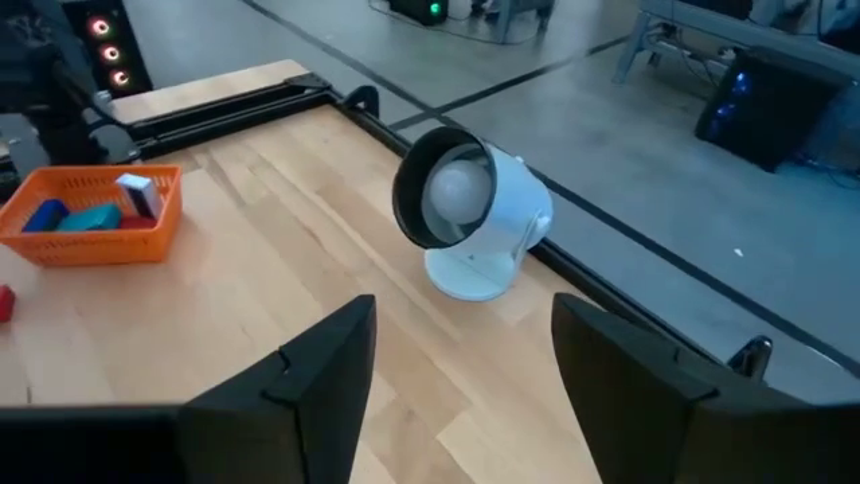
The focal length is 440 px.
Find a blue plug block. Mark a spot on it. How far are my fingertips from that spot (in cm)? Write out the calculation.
Where the fingertips would meet: pixel (470, 312), depth: about 10.9 cm
Blue plug block: pixel (100, 217), depth: about 46.3 cm
Forward = object depth - fingertip depth = 46.3 - 10.9 = 35.4 cm
Right of the fingertips: about -36.1 cm
Down from the fingertips: about -4.1 cm
Distance = sqrt(forward^2 + right^2 + down^2) = sqrt(35.4^2 + (-36.1)^2 + (-4.1)^2) = 50.7 cm
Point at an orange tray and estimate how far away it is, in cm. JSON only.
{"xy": [82, 186], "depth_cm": 49.6}
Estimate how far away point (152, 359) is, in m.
0.39
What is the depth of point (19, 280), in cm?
44.0
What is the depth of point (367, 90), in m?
0.72
